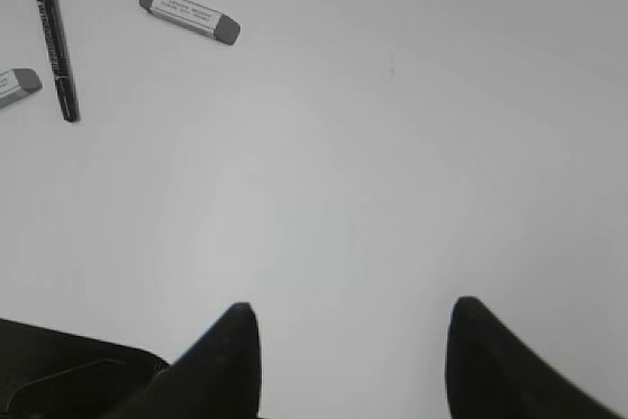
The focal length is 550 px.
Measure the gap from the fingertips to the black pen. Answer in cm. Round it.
About 33 centimeters.

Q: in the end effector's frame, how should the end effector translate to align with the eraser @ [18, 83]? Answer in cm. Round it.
Needs 21 centimeters to the left and 1 centimeter up to point at the eraser @ [18, 83].

